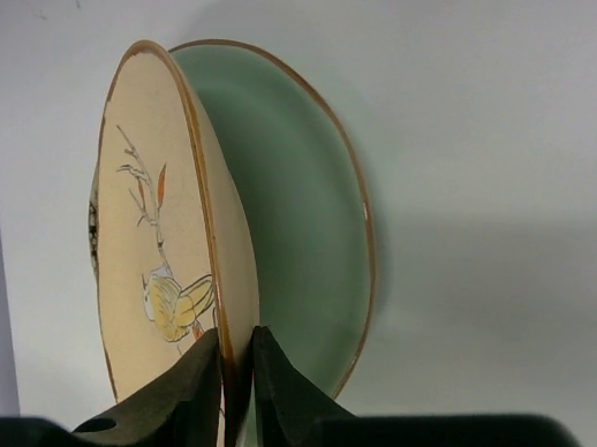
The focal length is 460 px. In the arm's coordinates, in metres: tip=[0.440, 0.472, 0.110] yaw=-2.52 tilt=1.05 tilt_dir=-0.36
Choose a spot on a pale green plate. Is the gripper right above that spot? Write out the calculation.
Pale green plate: at (309, 207)
Going straight down, the gripper lands at: (325, 319)
Error right in the picture ≈ -0.009 m
Error up in the picture ≈ 0.046 m
Picture right, in the arm's axes = (cos(yaw), sin(yaw)) = (cos(-2.52), sin(-2.52)) = (-0.813, -0.582)
Picture up, in the arm's axes = (-sin(yaw), cos(yaw)) = (0.582, -0.813)
Move = error right · picture right + error up · picture up = -0.009 · (-0.813, -0.582) + 0.046 · (0.582, -0.813) = (0.034, -0.032) m
Goal = tip + move = (0.440, 0.472) + (0.034, -0.032) = (0.474, 0.440) m
Distance to move = √(0.034² + (-0.032)²) = 0.047 m
Lined up (within 0.02 m)? 0.047 ≥ 0.02, so no
